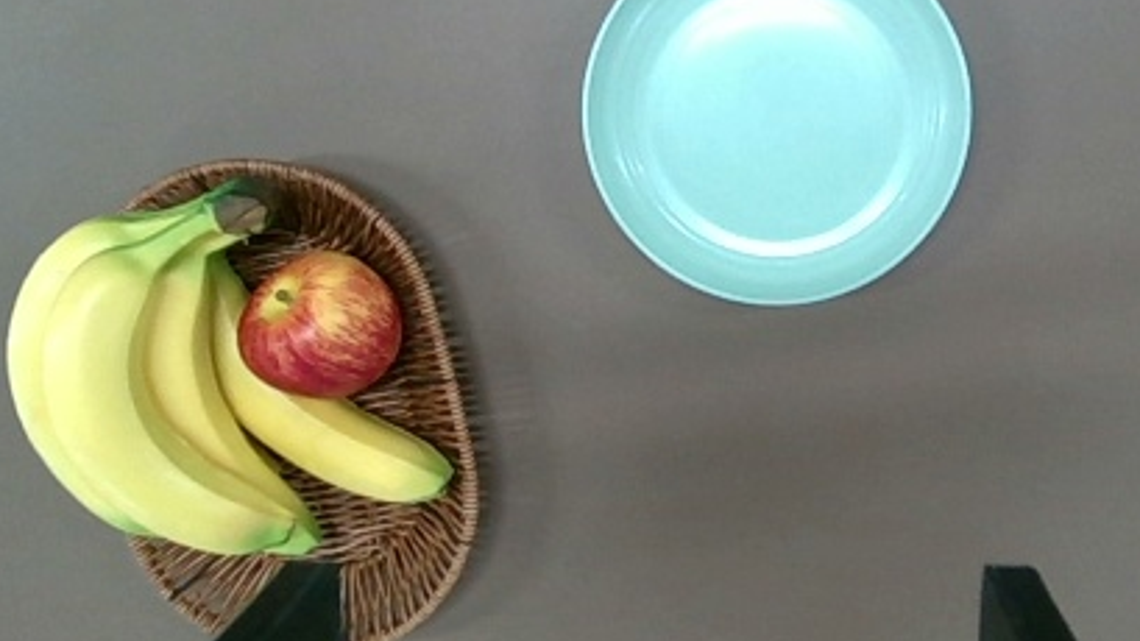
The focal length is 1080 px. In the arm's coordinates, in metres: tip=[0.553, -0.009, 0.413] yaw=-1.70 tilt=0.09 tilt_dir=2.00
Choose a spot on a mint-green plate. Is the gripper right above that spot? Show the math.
Mint-green plate: at (776, 90)
Spot straight below the gripper: (772, 192)
Offset right in the image: about 0.002 m
Offset up in the image: about 0.053 m
Image right, in the arm's axes = (cos(yaw), sin(yaw)) = (cos(-1.70), sin(-1.70)) = (-0.129, -0.992)
Image up, in the arm's axes = (-sin(yaw), cos(yaw)) = (0.992, -0.129)
Move = offset right * image right + offset up * image up = 0.002 * (-0.129, -0.992) + 0.053 * (0.992, -0.129) = (0.052, -0.009) m
Target = tip + move = (0.553, -0.009) + (0.052, -0.009) = (0.605, -0.018) m
Distance to move = sqrt(0.052^2 + (-0.009)^2) = 0.053 m
Lined up (within 0.02 m)? 0.053 >= 0.02, so no
